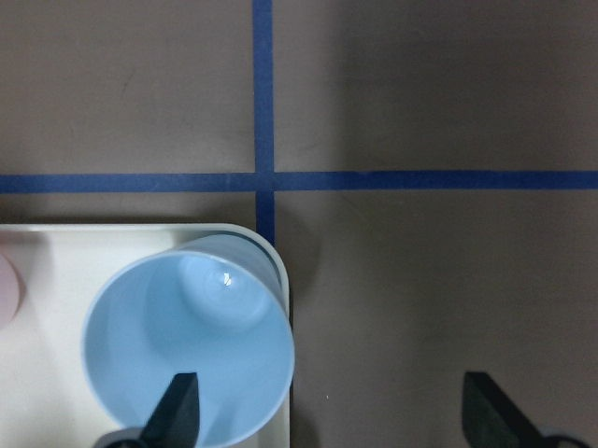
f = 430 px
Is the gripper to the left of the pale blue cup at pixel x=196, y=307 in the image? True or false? False.
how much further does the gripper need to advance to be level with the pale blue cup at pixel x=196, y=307 About 0.076 metres.
